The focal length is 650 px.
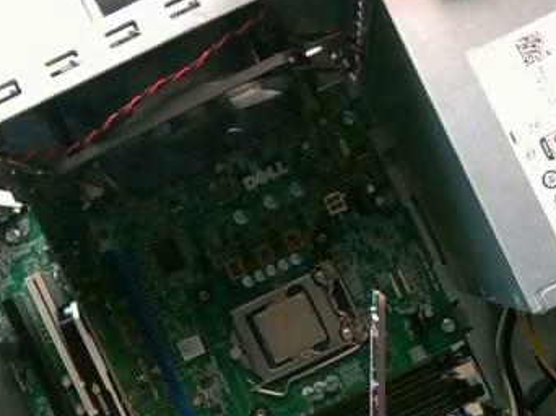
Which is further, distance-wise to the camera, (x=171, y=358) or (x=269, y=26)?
(x=171, y=358)

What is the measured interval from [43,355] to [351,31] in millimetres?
245

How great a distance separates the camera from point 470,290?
1.063 ft

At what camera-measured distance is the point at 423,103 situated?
24.1 centimetres

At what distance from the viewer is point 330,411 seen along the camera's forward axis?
0.355 metres

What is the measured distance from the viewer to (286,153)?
1.224ft

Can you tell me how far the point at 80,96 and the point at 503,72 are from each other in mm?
147

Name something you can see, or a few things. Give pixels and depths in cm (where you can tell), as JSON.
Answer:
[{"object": "grey power supply", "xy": [551, 138], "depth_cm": 22.1}, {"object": "ram", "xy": [377, 413]}]

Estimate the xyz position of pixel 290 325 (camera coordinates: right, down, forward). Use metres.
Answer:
(0.007, 0.066, 0.359)

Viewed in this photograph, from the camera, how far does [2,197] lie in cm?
35.3

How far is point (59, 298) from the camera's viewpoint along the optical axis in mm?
373

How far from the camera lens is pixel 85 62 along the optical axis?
22.3cm

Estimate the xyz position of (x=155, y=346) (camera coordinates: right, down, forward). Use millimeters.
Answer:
(-68, 78, 363)

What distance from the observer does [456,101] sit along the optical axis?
0.225 metres

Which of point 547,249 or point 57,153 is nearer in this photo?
point 547,249

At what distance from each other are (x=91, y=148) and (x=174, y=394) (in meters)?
0.172

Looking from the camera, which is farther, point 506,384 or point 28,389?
point 28,389

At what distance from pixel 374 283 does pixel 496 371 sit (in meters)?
0.087
